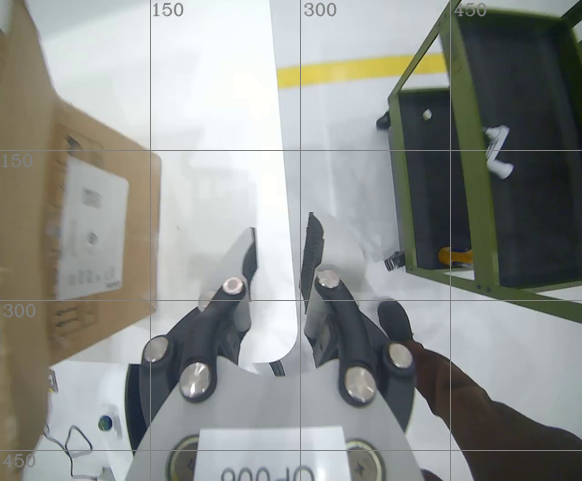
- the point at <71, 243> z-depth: 7.5 inches.
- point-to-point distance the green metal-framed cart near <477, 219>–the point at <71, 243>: 26.6 inches.
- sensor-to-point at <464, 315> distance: 33.9 inches.
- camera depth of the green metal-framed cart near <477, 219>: 17.9 inches.
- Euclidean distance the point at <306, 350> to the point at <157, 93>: 36.8 inches.
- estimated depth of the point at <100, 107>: 13.2 inches.
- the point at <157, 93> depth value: 12.9 inches.
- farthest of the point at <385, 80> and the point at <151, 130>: The point at <385, 80>.
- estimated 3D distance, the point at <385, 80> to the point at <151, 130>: 39.4 inches.
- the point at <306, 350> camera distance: 34.9 inches.
